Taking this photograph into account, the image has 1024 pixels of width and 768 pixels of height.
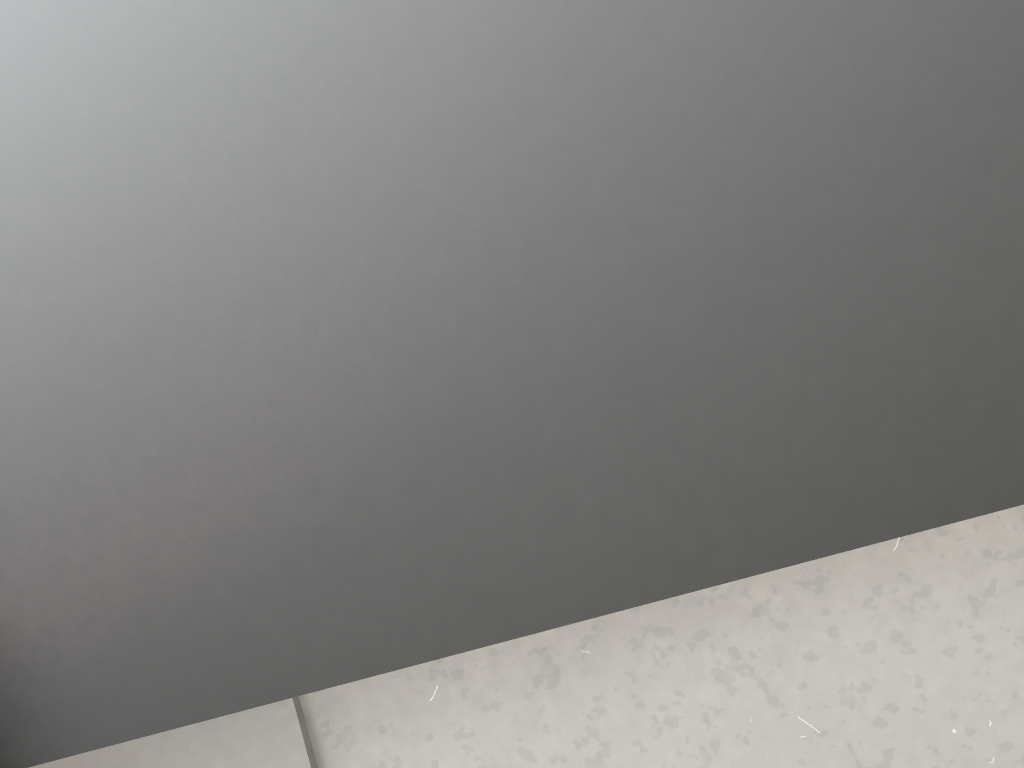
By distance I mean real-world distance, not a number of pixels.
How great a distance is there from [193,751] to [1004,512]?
0.857 ft

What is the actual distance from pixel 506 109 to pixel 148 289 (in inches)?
2.96

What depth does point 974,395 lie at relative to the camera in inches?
25.58

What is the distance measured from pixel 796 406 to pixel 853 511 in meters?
0.063

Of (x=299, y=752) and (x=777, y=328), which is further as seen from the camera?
(x=299, y=752)

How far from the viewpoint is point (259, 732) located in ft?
2.722

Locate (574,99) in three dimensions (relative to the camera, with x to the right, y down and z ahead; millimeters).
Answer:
(11, -51, 506)

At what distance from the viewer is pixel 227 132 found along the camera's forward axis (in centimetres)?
48.5

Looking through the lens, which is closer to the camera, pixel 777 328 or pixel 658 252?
pixel 658 252

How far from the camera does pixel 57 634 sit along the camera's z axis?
2.043 feet

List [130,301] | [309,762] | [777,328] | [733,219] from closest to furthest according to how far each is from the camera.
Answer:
1. [130,301]
2. [733,219]
3. [777,328]
4. [309,762]

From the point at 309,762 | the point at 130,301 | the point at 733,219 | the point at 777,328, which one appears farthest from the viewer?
the point at 309,762

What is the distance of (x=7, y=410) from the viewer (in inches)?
21.27

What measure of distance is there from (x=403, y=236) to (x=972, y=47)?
113 mm

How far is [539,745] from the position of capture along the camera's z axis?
2.747 feet

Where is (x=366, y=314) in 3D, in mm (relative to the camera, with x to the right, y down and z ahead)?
(-28, -14, 547)

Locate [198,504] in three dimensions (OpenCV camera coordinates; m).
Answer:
(-0.066, 0.025, 0.591)

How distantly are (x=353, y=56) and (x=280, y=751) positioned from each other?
38.8 centimetres

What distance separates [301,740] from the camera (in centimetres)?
82.8

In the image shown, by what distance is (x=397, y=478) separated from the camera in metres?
0.606

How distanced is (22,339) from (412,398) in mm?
92

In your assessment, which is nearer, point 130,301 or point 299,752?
point 130,301

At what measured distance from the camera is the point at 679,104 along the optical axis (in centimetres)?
51.7
